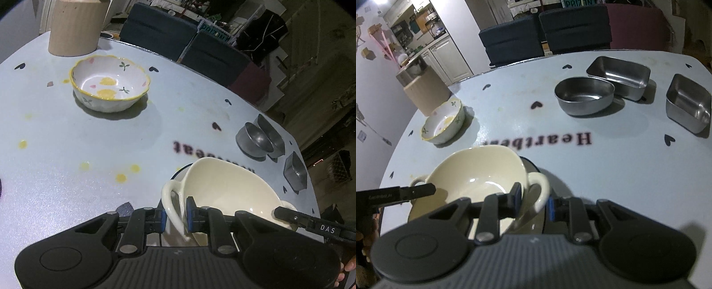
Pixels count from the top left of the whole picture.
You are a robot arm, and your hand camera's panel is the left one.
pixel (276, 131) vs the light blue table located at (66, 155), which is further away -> Pixel (276, 131) sits farther back.
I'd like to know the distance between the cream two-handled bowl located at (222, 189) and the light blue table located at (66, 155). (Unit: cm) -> approx 21.7 centimetres
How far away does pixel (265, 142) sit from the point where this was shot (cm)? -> It's 41.7 centimetres away.
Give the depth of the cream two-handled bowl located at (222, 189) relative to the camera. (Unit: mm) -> Depth: 214 millimetres.
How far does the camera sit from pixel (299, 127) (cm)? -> That's 231.8 centimetres.
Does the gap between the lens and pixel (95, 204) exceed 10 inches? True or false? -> False.
